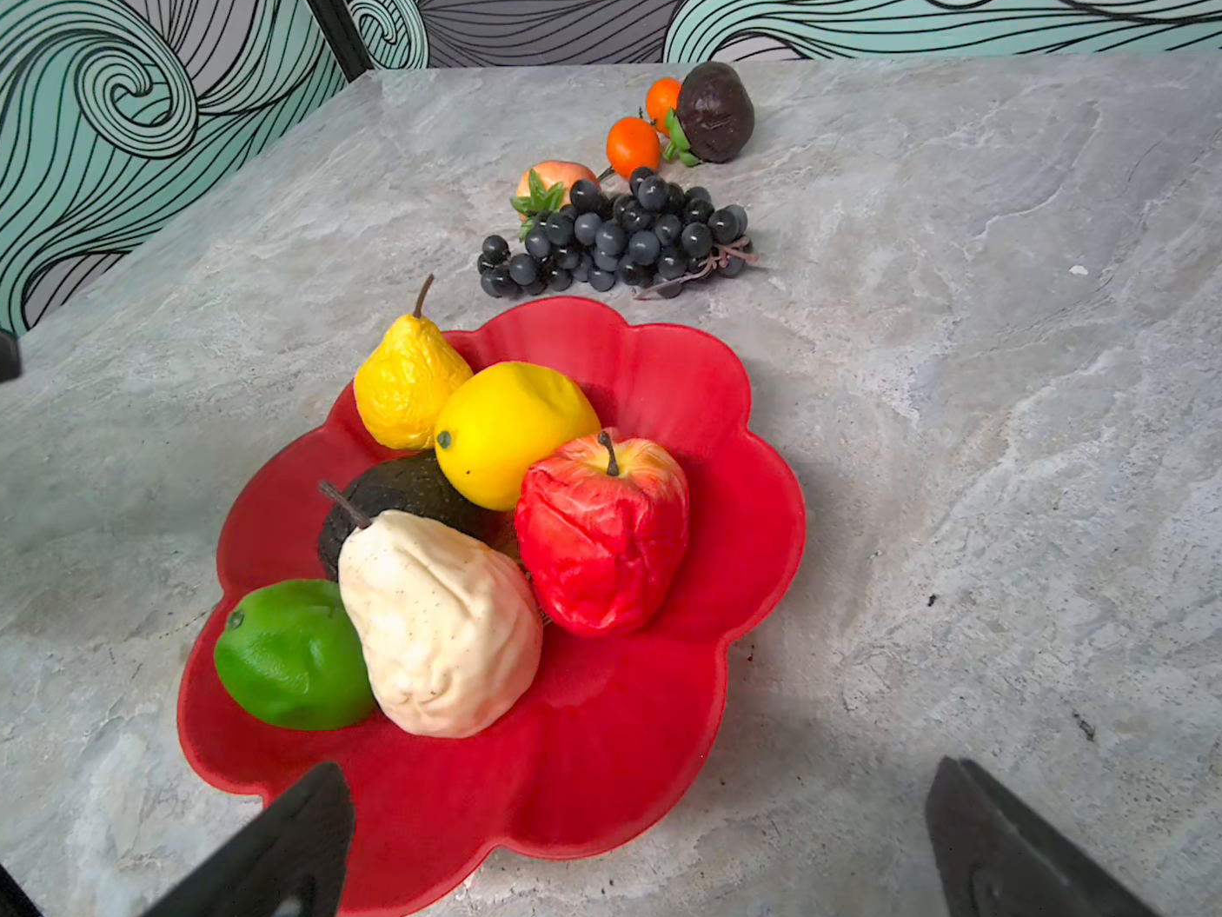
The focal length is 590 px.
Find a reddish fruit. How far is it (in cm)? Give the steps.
Location: (606, 494)
Endpoints: (516, 534), (687, 534)
Size in pixels = 687 − 516 = 171 px
Actual size ≈ 6.4 cm
Depth = focal length × actual size ÷ size in pixels = 590 × 6.4 ÷ 171 = 22.1 cm
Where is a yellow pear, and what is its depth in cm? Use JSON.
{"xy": [415, 370], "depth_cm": 27.1}
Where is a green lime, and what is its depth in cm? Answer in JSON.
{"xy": [287, 649], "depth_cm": 20.5}
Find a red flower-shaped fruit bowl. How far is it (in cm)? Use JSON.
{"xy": [582, 765], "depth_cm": 20.6}
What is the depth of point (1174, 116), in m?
0.38
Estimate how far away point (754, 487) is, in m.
0.23
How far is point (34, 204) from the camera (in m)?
0.56
